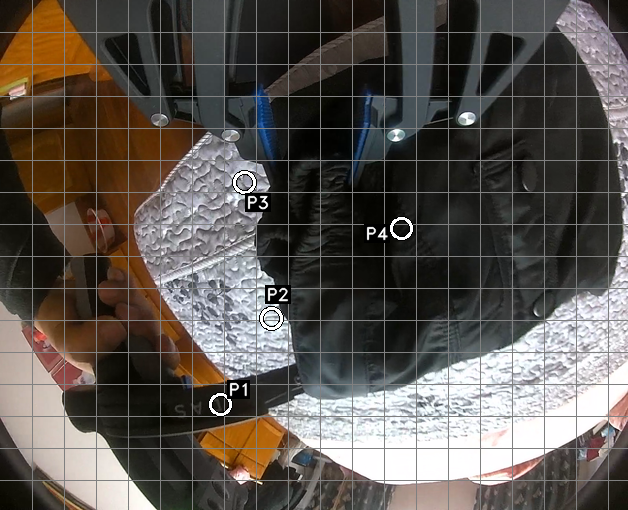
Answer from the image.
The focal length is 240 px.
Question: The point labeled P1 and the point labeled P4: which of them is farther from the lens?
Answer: The point labeled P4 is deeper.

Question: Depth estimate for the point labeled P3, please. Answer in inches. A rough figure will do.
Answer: That's 11 in.

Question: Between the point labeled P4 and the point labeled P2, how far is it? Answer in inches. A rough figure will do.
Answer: Estimated: 11 in.

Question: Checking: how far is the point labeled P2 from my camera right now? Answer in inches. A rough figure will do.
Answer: About 13 in.

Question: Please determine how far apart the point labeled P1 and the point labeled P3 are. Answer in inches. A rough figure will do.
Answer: It's about 10 in.

